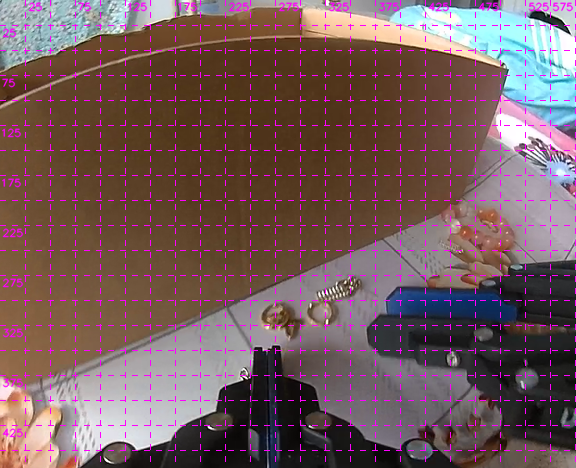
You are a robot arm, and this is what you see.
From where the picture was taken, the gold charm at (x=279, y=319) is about 137 millimetres away.
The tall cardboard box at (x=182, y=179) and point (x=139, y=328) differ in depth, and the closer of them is the tall cardboard box at (x=182, y=179).
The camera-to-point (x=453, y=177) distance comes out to 177 millimetres.
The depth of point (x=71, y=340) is 100 millimetres.
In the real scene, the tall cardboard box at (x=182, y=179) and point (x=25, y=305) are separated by 68 millimetres, point to point.
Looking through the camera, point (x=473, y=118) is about 147 millimetres away.
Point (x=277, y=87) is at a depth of 83 millimetres.
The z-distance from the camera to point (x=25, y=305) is 78 millimetres.
